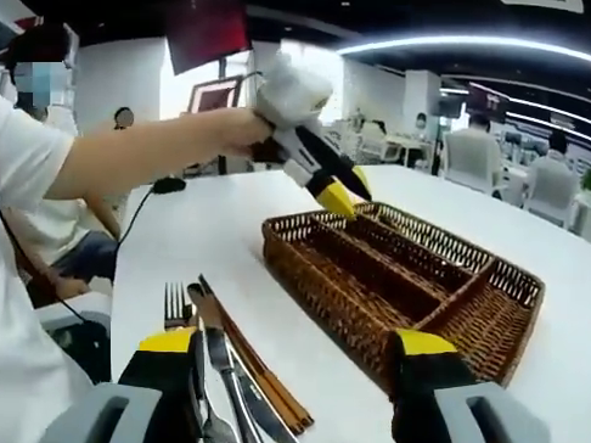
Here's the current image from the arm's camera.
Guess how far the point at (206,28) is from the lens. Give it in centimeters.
70.1 cm
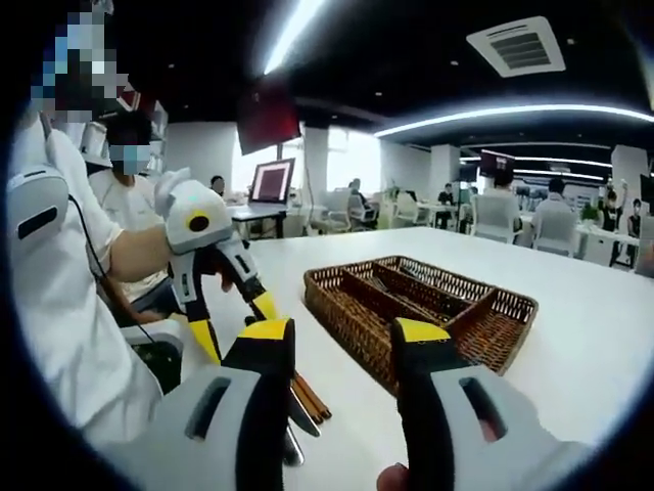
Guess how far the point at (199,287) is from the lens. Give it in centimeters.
19.0 cm
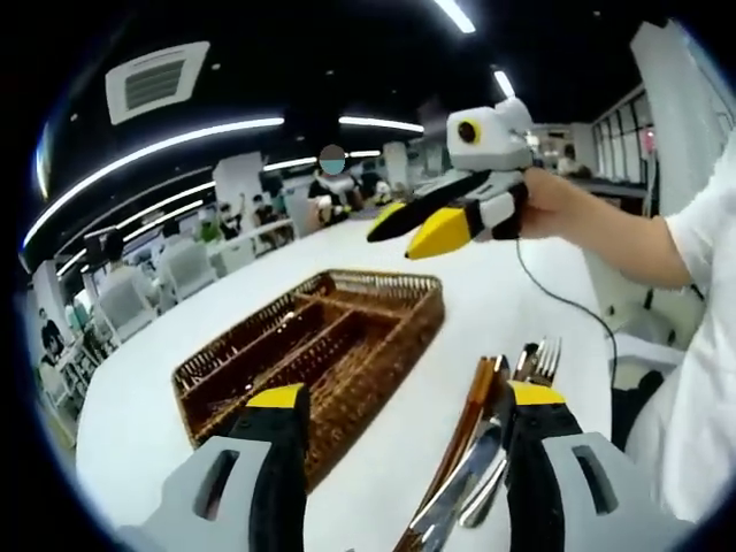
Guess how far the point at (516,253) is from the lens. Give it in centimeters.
47.8 cm
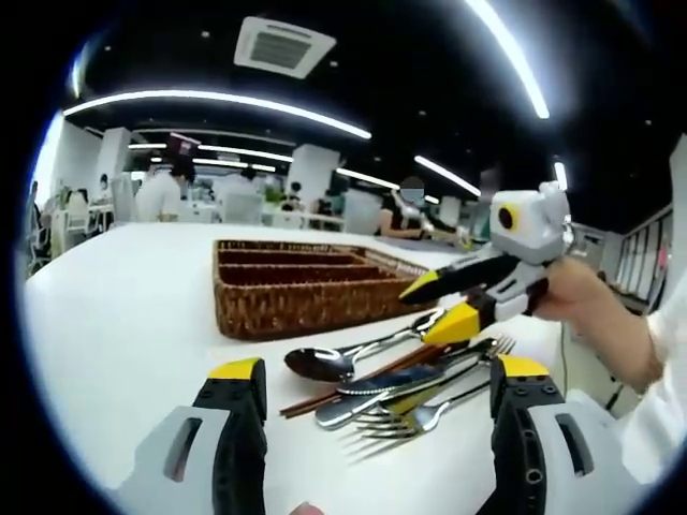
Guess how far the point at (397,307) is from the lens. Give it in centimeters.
30.4 cm
